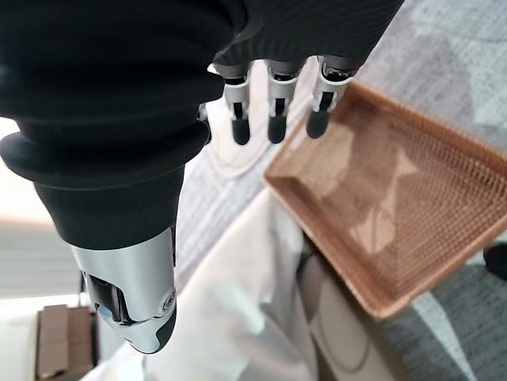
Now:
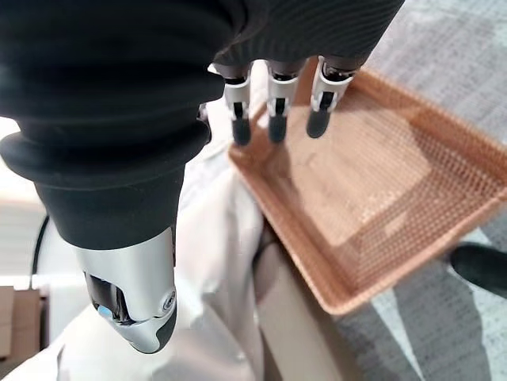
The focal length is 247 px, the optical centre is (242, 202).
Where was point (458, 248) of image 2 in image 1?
[491, 248]
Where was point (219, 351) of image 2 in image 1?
[279, 352]
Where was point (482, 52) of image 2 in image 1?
[497, 61]
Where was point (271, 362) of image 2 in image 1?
[323, 362]
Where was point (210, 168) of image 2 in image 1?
[240, 185]
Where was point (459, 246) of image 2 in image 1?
[492, 246]
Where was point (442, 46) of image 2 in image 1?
[457, 58]
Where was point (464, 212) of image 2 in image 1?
[492, 216]
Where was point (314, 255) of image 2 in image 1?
[353, 263]
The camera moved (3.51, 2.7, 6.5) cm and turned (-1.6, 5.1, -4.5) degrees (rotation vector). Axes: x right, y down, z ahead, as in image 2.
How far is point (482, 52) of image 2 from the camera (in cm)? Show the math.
In image 1: (497, 61)
Lens distortion: small
Without the rotation = (497, 61) rotated by (1.6, -5.1, 4.5) degrees = (468, 82)
Disparity in y = 82 - 52 = 30 px
Pixels from centre = 82 - 202 = -120 px
Depth = (focal length * move down - pixels from centre * move ahead) / disparity = (247 * 2.7 - (-120) * 6.5) / 30 = (666.9 - (-780)) / 30 = 1446.9 / 30 = 48.2 cm
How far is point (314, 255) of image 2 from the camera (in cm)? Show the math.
In image 1: (353, 263)
Lens distortion: small
Without the rotation = (353, 263) rotated by (1.6, -5.1, 4.5) degrees = (322, 261)
Disparity in x = 322 - 314 = 8 px, too small to triangulate
Estimated depth: about 43.8 cm
